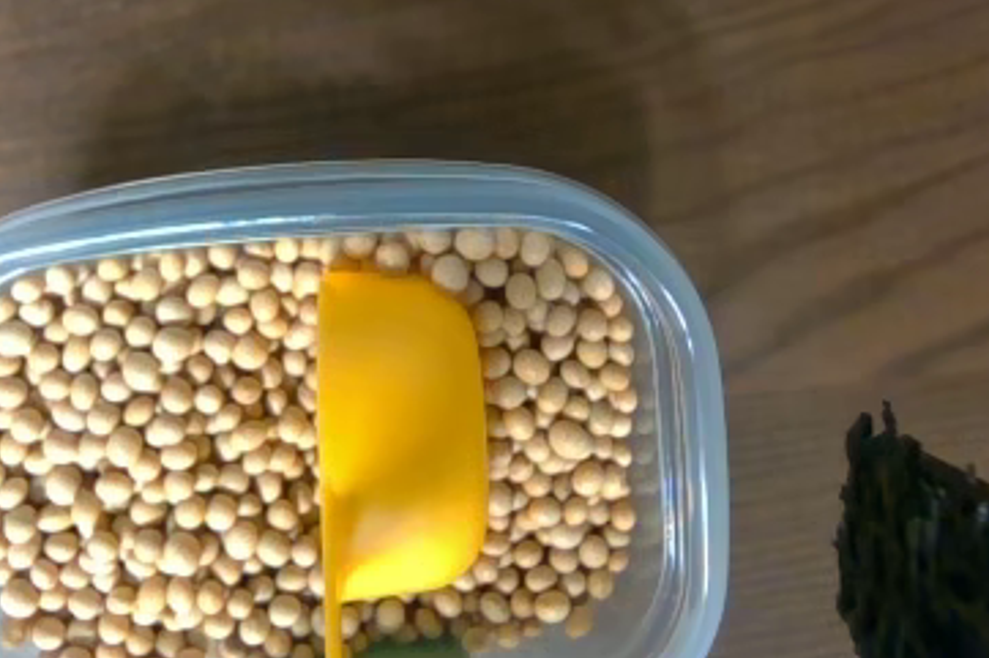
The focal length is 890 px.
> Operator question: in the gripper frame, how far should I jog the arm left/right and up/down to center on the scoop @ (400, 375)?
0.5 cm to the right and 2.4 cm down
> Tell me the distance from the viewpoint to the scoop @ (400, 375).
16.6 cm
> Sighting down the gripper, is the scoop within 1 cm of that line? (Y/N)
N
